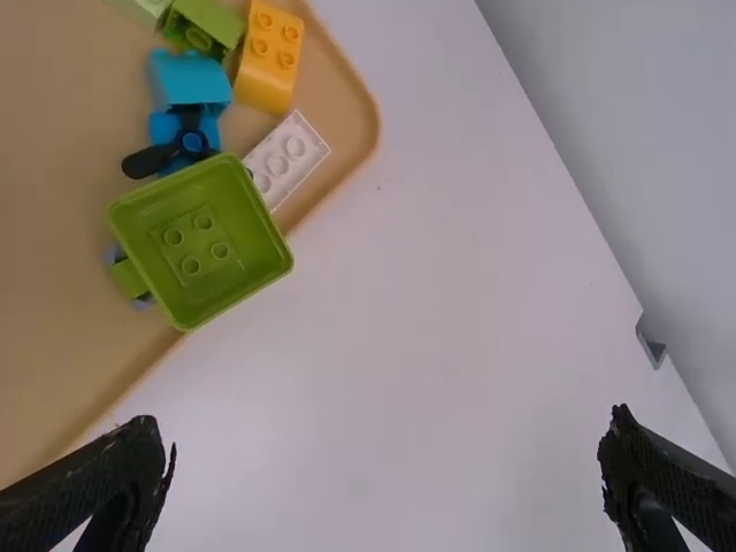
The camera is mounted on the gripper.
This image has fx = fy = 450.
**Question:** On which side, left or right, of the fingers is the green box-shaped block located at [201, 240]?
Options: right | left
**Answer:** left

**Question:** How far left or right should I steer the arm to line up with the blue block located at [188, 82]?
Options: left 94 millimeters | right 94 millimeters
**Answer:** left 94 millimeters

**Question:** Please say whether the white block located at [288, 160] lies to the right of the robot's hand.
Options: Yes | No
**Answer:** No

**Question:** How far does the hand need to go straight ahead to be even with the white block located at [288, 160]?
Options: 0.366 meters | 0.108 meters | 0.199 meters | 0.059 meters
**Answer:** 0.199 meters

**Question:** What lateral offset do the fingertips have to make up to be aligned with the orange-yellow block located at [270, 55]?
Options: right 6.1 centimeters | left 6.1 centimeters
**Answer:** left 6.1 centimeters

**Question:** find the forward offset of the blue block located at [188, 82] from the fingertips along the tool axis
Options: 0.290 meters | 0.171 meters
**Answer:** 0.171 meters

